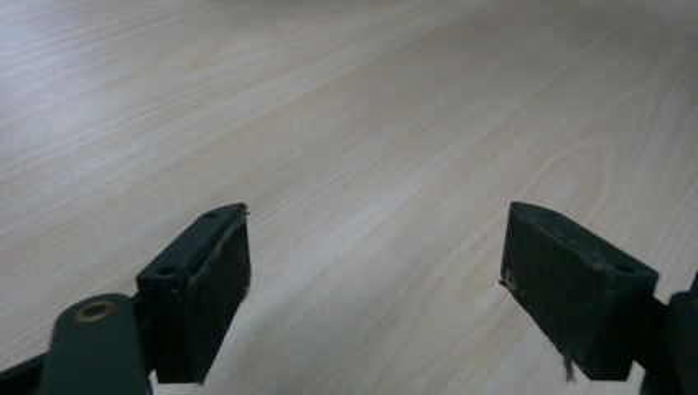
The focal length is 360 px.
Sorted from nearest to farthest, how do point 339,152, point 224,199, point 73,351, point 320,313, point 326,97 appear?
1. point 73,351
2. point 320,313
3. point 224,199
4. point 339,152
5. point 326,97

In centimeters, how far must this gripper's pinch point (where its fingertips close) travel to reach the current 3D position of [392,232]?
3.8

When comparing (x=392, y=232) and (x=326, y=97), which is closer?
(x=392, y=232)

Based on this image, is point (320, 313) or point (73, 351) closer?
point (73, 351)

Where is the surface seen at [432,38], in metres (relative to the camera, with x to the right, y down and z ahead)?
(0.056, -0.107, 0.239)

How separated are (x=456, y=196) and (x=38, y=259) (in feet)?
0.542

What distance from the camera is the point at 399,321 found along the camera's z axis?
12.9 centimetres

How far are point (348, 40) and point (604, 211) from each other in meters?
0.172

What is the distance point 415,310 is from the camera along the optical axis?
132 mm

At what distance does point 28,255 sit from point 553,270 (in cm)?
16.4

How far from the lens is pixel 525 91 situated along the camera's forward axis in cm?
21.8

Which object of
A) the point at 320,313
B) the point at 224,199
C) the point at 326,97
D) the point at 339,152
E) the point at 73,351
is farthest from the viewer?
the point at 326,97

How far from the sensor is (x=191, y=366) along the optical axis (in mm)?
68

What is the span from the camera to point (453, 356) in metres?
0.124

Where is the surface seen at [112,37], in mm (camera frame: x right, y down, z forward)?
(-132, -90, 198)

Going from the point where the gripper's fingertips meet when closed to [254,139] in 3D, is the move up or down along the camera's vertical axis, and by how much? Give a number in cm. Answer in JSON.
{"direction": "up", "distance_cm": 3.5}

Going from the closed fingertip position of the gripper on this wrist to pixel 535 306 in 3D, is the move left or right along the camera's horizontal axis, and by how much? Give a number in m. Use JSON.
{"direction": "right", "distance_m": 0.034}

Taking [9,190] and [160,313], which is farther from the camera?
[9,190]

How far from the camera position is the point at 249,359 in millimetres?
115

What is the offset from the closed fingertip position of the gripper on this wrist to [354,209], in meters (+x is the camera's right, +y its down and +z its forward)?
(-0.007, -0.002, 0.040)

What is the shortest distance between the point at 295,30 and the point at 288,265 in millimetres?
159

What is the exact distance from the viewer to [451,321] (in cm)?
13.1

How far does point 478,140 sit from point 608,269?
13.4 cm

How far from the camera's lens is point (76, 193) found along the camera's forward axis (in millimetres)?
141

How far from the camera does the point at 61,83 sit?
6.82 inches

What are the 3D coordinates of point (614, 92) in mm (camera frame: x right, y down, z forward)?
(173, -68, 230)

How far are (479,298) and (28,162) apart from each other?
190mm
